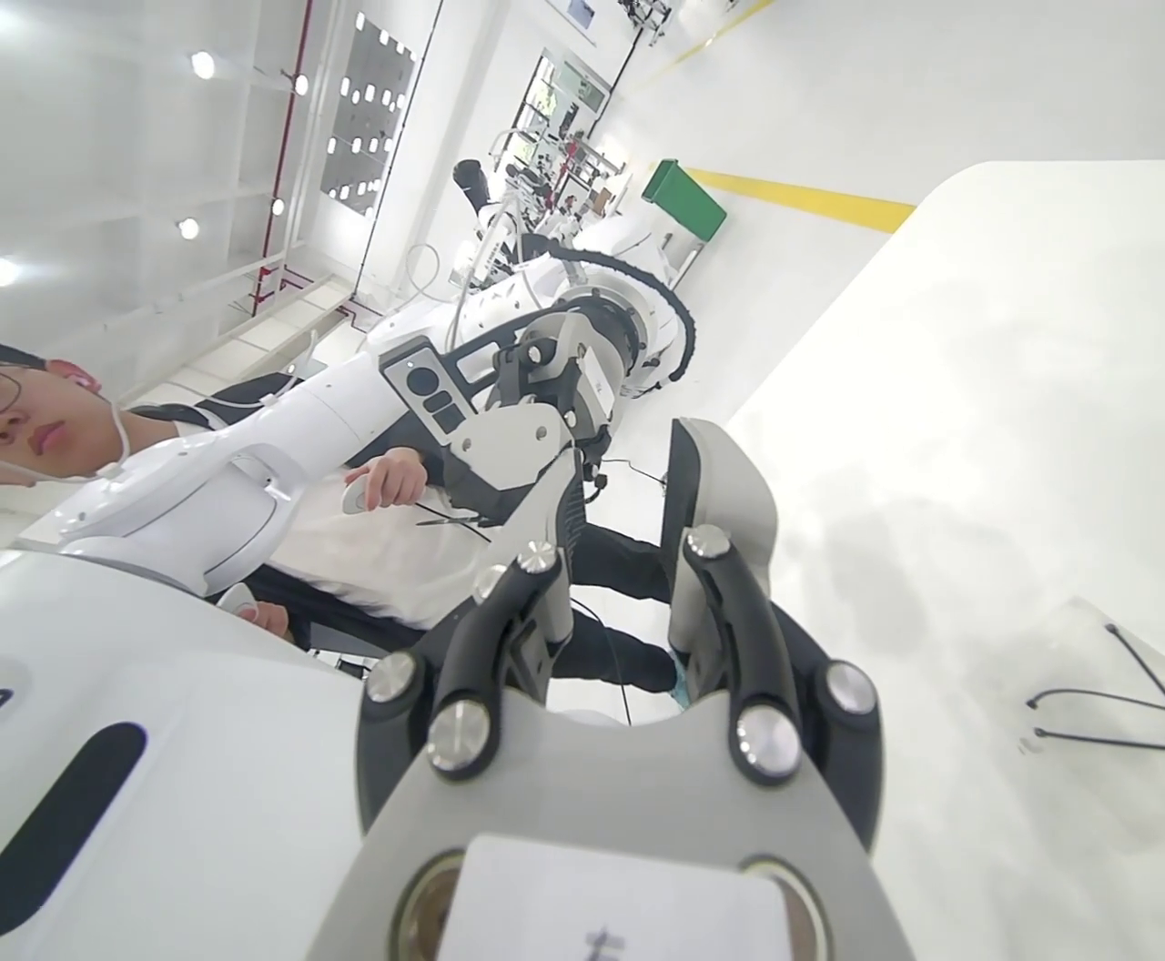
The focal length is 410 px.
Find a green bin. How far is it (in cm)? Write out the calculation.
Position in the image: (673, 191)
Edge pixels: (653, 174), (721, 224)
Span in the image = √((721 - 653)² + (224 - 174)²) = 84 px
Real span ≈ 50.9 cm
Distance = focal length × real span / span in the image = 410 × 50.9 / 84 = 248.4 cm
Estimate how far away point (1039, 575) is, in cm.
29.7
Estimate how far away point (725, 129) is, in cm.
320.9
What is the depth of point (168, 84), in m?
4.506
